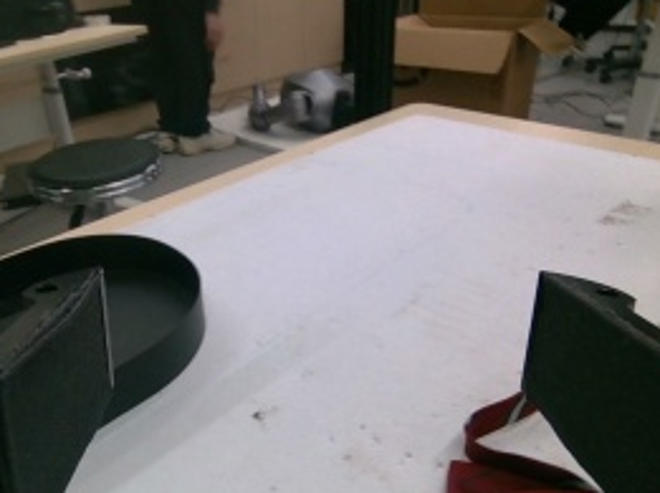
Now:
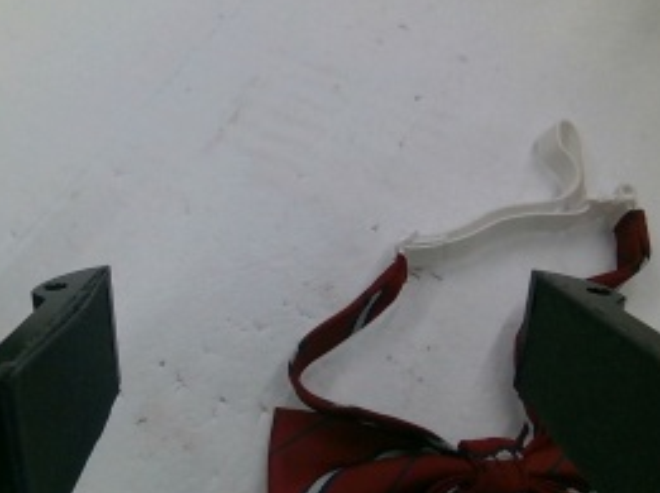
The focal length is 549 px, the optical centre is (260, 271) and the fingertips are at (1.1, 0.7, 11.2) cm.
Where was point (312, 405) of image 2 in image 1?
[476, 460]
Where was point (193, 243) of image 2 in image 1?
[384, 364]
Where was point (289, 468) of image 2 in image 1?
[463, 492]
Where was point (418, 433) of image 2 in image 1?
[568, 478]
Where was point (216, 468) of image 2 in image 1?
out of view
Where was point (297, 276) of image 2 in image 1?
[462, 391]
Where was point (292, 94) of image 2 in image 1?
[454, 294]
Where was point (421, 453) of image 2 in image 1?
[568, 491]
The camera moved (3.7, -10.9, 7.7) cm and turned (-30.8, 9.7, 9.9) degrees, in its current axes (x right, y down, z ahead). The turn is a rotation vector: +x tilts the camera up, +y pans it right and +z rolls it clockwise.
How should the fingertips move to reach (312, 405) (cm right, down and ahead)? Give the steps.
Same point in image 1: (476, 460)
Lens distortion: small
Without the rotation = (476, 460) rotated by (30.8, -9.7, -9.9) degrees = (372, 126)
Disparity in y = 126 - 405 = -279 px
Pixels from centre = 126 - 271 = -145 px
Depth = (focal length · move down - pixels from centre · move ahead) / disparity = (549 · (-10.9) - (-145) · 7.7) / (-279) = (-5984.1 - (-1116.5)) / (-279) = -4867.6 / (-279) = 17.4 cm
Right of the camera = (x - centre x) · depth / focal length = (312 - 260) · 17.4 / 549 = 1.6 cm
Down from the camera = (y - centre y) · depth / focal length = (405 - 271) · 17.4 / 549 = 4.2 cm
From the fingertips = (right, down, depth) - fingertips = (1.6, 4.2, 17.4) - (1.1, 0.7, 11.2) = (0.5, 3.5, 6.2) cm
Would the fingertips close on that exact spot? no
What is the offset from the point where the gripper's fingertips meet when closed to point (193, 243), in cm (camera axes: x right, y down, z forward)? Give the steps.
Same point in image 1: (384, 364)
Lens distortion: small
Without the rotation = (384, 364) rotated by (30.8, -9.7, -9.9) degrees = (280, 44)
Disparity in y = 44 - 243 = -199 px
Pixels from centre = 44 - 271 = -227 px
Depth = (focal length · move down - pixels from centre · move ahead) / disparity = (549 · (-10.9) - (-227) · 7.7) / (-199) = (-5984.1 - (-1747.9)) / (-199) = -4236.2 / (-199) = 21.3 cm
Right of the camera = (x - centre x) · depth / focal length = (193 - 260) · 21.3 / 549 = -2.6 cm
Down from the camera = (y - centre y) · depth / focal length = (243 - 271) · 21.3 / 549 = -1.1 cm
From the fingertips = (right, down, depth) - fingertips = (-2.6, -1.1, 21.3) - (1.1, 0.7, 11.2) = (-3.7, -1.8, 10.1) cm
Would the fingertips close on that exact spot? no
